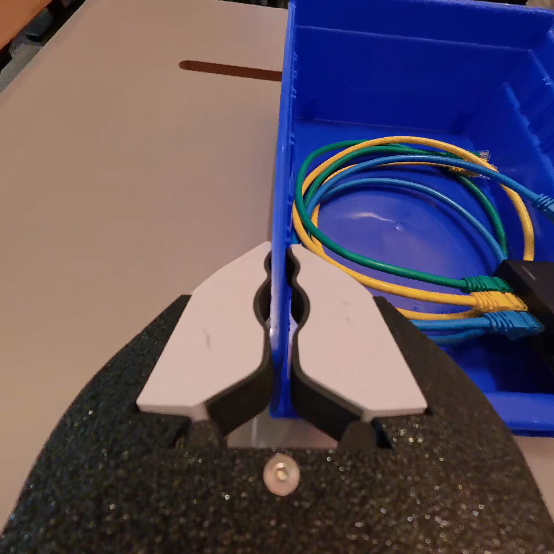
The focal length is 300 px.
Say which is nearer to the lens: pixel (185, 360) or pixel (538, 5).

pixel (185, 360)

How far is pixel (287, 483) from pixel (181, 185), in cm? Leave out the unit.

24.7

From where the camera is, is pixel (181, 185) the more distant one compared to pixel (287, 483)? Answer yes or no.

Yes

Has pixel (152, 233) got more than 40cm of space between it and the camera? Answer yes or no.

No

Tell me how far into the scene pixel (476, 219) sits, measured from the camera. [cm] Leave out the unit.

23.0

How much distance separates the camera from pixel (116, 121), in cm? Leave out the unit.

28.6

